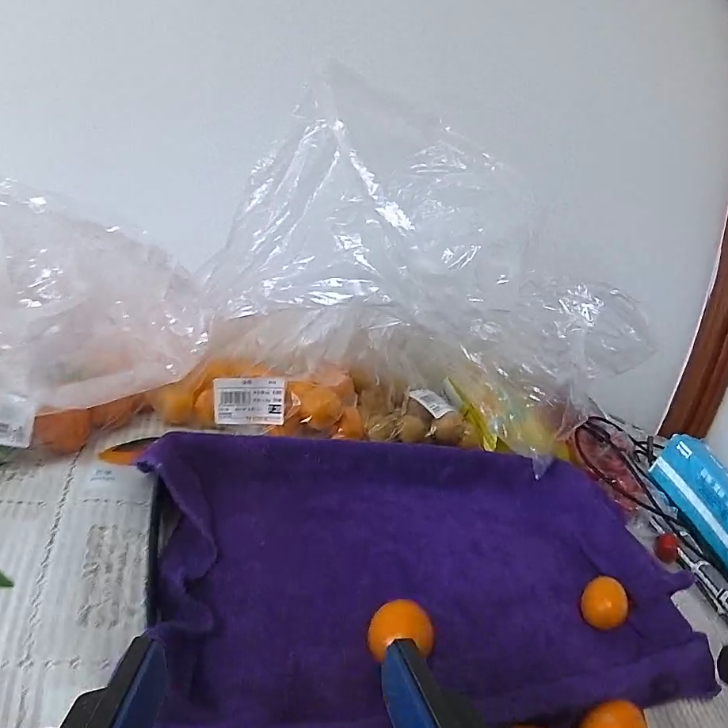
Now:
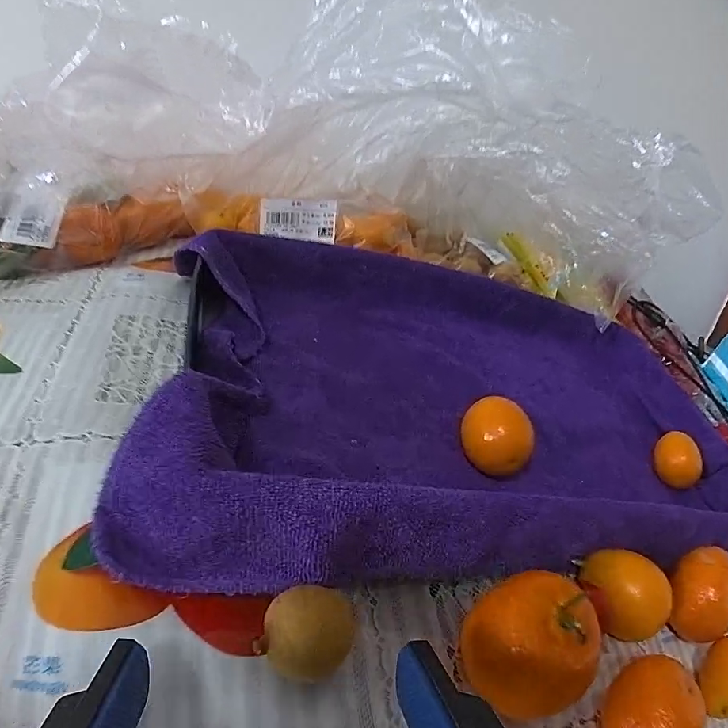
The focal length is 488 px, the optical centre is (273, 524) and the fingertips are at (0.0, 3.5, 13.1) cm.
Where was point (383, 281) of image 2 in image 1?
[326, 467]
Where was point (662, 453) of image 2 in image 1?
[589, 601]
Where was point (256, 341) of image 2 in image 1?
[209, 558]
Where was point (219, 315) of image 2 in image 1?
[177, 529]
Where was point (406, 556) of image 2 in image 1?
out of view
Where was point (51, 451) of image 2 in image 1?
[47, 675]
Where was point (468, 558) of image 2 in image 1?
out of view
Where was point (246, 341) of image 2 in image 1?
[201, 559]
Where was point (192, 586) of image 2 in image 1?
out of view
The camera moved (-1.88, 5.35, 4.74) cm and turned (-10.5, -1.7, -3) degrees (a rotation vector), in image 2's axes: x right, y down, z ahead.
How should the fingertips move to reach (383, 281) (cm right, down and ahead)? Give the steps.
Match in image 1: (326, 467)
Lens distortion: too large to triangulate
Depth ≈ 26.9 cm
Right of the camera ≈ 6.7 cm
Down from the camera ≈ -15.0 cm
From the fingertips = (right, down, depth) - fingertips = (6.7, -15.0, 26.9) - (0.0, 3.5, 13.1) = (6.7, -18.5, 13.8) cm
Is that point where the fingertips would close? no
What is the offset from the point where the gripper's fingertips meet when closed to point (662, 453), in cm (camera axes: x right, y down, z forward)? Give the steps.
Match in image 1: (589, 601)
Lens distortion: too large to triangulate
Depth ≈ 21.6 cm
Right of the camera ≈ 22.7 cm
Down from the camera ≈ -4.1 cm
From the fingertips = (right, down, depth) - fingertips = (22.7, -4.1, 21.6) - (0.0, 3.5, 13.1) = (22.7, -7.6, 8.5) cm
Is that point where the fingertips would close? no
